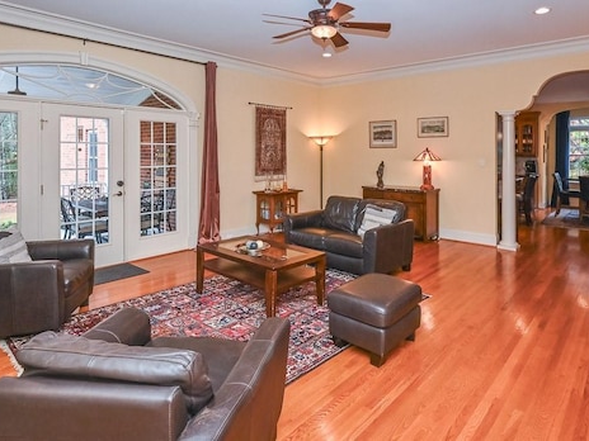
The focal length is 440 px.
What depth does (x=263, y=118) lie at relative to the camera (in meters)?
7.38

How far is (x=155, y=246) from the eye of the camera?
610 centimetres

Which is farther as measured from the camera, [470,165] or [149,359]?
[470,165]

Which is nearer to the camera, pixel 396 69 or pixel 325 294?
pixel 325 294

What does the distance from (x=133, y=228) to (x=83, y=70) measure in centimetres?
203

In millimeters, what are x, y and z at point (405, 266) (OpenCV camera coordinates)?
(1333, 558, 5378)

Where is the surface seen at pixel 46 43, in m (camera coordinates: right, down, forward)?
(-2.72, -1.94, 4.76)

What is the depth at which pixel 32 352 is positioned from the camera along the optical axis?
1.35 meters

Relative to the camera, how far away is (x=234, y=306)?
4058mm

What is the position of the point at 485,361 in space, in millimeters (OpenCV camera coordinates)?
(1293, 960, 3047)

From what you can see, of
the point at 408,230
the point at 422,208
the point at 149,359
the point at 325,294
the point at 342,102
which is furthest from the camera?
the point at 342,102

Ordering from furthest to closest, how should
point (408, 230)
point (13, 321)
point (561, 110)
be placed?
point (561, 110), point (408, 230), point (13, 321)

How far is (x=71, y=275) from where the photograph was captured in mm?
3484

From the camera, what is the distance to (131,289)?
4.56 m

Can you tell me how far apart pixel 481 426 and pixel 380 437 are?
1.80 feet

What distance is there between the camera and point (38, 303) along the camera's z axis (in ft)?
10.3

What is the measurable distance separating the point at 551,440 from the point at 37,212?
5.04 metres

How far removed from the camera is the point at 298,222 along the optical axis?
18.5 ft

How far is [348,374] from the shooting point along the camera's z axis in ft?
9.38

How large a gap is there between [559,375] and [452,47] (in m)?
4.71

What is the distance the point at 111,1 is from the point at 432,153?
5171mm

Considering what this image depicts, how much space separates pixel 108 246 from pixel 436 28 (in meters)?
4.78
